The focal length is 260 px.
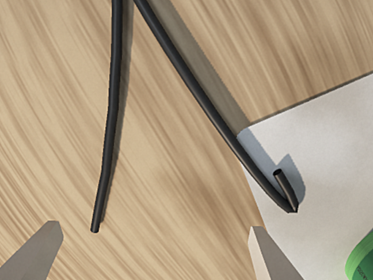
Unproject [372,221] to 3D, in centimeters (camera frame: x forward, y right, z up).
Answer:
(16.3, 14.6, -6.4)

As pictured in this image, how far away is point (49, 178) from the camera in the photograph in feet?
0.53

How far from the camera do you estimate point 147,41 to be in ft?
0.44

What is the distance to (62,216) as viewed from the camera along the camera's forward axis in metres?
0.17

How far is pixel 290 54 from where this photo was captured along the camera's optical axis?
0.436 feet

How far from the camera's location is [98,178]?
6.29 inches

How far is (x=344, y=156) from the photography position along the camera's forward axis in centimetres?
14.8

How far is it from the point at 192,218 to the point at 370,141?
13.0 cm

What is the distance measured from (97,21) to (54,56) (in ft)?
0.11

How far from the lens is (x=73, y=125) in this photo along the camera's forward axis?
0.15 metres

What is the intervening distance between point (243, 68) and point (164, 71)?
4.3 centimetres

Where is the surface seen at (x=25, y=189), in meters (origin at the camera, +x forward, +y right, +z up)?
(0.166, -0.119, -0.036)

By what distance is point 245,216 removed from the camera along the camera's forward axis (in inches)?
6.46

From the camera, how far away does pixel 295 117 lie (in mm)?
142

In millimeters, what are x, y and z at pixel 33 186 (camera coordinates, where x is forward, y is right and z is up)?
(165, -110, -33)
